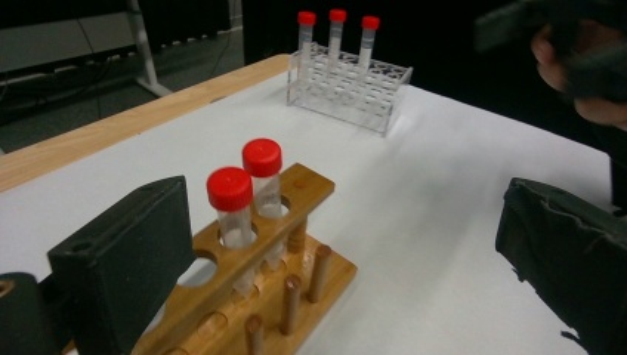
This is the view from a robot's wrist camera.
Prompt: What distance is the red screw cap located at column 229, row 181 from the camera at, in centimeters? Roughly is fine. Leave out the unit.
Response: 15

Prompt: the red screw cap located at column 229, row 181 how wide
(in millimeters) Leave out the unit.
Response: 20

